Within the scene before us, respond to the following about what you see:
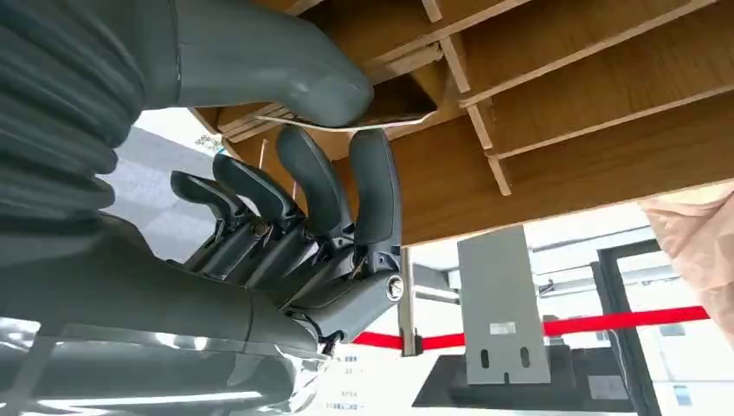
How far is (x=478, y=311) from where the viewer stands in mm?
1029

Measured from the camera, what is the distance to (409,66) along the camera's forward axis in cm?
12.7

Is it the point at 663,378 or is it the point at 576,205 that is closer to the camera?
the point at 576,205

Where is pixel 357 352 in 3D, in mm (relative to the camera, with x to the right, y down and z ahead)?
(-98, 1243, 3295)

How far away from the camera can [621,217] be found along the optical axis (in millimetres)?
2561

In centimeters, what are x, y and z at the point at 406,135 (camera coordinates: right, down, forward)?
(2.0, -4.0, 19.9)

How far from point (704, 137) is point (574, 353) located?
1.044m

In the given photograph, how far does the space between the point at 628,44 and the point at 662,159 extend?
43 millimetres

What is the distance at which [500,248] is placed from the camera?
3.522ft

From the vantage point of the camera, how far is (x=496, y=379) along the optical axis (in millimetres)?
930

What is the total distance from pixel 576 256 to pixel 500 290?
8.033ft

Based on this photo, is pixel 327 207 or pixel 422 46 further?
pixel 327 207

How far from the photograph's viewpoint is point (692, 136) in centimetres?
13.2

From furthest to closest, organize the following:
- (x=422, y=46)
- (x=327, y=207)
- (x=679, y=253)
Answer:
1. (x=679, y=253)
2. (x=327, y=207)
3. (x=422, y=46)

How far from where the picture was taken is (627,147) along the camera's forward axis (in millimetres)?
142

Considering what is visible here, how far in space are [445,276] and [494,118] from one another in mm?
3725

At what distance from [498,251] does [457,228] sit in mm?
972

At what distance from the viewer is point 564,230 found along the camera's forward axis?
9.059 feet

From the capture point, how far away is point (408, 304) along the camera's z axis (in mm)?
1406

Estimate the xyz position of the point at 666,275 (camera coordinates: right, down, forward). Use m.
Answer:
(2.415, 0.519, 3.005)

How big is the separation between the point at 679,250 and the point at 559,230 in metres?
2.314

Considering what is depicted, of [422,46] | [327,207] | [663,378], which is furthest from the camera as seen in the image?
[663,378]

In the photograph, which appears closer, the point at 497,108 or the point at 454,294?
the point at 497,108
